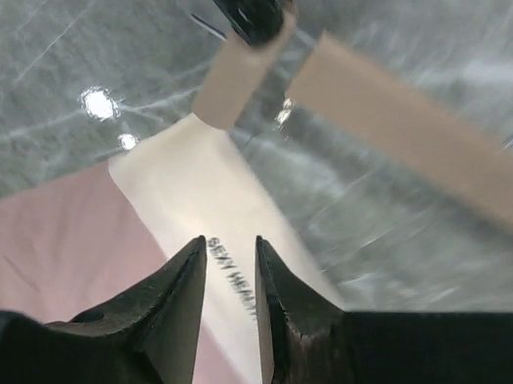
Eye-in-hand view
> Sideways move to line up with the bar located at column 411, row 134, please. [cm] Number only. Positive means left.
-7.7
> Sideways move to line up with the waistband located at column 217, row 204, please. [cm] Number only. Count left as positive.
1.1
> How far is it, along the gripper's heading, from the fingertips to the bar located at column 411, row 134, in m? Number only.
0.045
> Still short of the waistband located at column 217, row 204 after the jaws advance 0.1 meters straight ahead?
no
